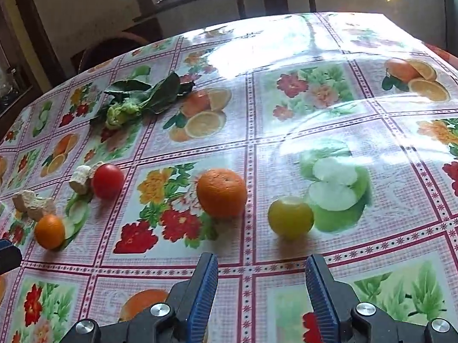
I'm about to grab the yellow-green fruit at pixel (291, 220). How wide is it in cm?
approx. 2.7 cm
